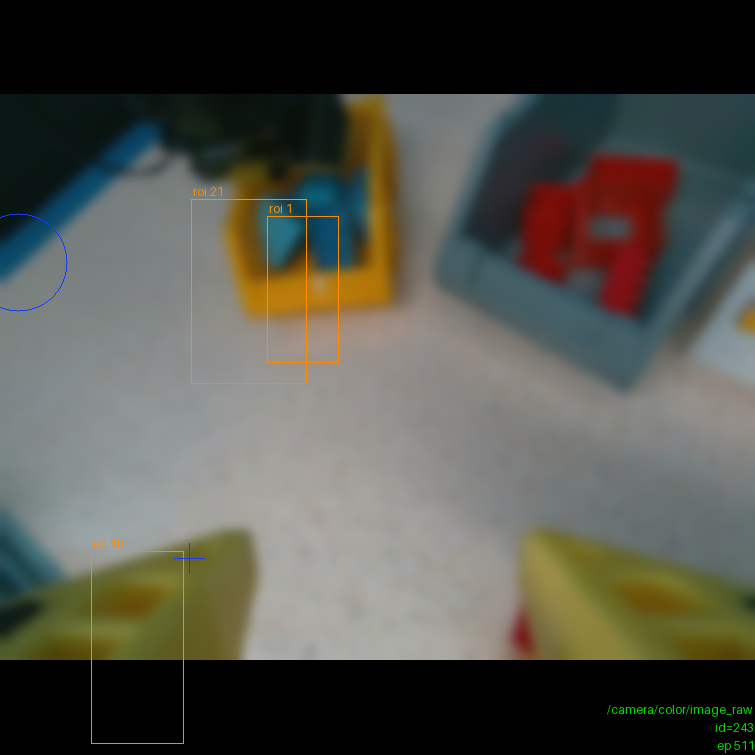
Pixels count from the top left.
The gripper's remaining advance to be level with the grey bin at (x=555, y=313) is 21 cm.
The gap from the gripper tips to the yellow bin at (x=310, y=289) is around 29 cm.
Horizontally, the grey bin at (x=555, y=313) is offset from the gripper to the right.
